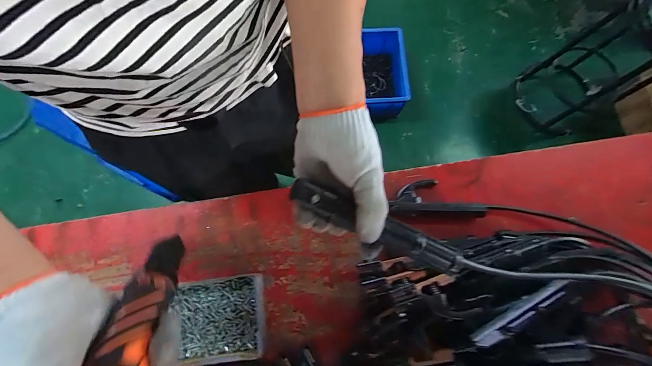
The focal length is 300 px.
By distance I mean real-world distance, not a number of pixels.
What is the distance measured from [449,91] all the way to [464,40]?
0.299 metres

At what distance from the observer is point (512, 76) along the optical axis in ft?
4.736

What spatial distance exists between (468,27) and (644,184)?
1255mm

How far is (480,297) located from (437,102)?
3.826 ft

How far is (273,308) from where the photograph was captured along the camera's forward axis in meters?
0.507

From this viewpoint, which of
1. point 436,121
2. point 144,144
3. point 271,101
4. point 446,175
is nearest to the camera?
point 144,144

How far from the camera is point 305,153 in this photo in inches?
12.07

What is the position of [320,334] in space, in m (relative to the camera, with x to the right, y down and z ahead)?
(-0.009, 0.251, 0.497)

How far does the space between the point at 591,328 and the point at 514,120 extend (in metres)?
1.114

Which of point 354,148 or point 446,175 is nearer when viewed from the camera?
point 354,148

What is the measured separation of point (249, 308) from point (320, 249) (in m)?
0.152

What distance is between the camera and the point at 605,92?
1.178m

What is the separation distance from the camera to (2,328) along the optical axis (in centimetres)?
19.2

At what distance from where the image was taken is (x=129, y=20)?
221mm

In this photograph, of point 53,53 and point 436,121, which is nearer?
point 53,53

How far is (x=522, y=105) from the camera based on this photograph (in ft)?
4.651

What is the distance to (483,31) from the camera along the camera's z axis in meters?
1.592

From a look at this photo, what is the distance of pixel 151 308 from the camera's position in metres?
0.253

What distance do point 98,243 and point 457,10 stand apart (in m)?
1.756

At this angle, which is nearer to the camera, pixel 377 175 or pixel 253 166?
pixel 377 175

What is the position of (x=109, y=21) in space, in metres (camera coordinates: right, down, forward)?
(-0.152, -0.113, 0.212)

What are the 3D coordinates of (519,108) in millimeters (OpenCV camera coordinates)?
(888, -343, 1381)

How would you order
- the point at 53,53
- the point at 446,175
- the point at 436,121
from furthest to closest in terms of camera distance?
1. the point at 436,121
2. the point at 446,175
3. the point at 53,53
